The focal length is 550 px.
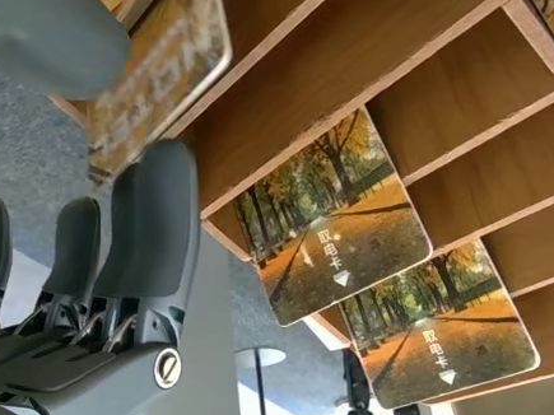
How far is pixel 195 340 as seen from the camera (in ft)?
3.32

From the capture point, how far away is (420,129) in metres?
0.16

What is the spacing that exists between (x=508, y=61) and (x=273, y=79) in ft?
0.19

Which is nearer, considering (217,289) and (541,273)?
(541,273)

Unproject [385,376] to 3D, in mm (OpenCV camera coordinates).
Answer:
(34, 55, 184)

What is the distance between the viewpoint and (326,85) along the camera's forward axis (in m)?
0.15

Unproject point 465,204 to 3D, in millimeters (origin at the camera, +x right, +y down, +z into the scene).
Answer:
(51, 0, 166)

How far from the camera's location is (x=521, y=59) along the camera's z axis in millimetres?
147

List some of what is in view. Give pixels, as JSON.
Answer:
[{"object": "autumn-printed card", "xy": [166, 60]}]

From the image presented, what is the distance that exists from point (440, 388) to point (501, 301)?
0.03 meters

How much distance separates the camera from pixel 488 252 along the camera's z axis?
0.589 ft

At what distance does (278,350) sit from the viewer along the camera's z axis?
8.799 feet

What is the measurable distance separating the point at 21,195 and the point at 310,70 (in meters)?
1.58

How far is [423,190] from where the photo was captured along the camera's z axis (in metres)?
0.17

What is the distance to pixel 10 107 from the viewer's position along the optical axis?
1291 mm

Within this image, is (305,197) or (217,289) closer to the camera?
(305,197)

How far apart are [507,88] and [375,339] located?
8.5cm
